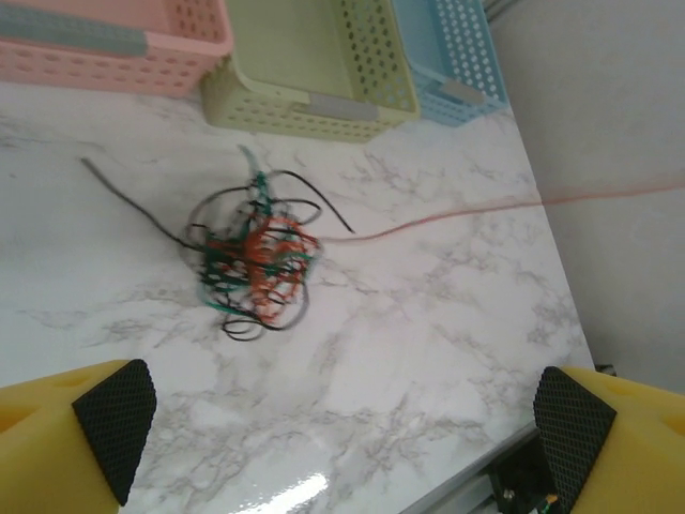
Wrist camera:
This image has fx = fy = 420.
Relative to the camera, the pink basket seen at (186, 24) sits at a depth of 35.0 centimeters.
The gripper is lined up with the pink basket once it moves 13.8 centimeters left and 7.3 centimeters up.
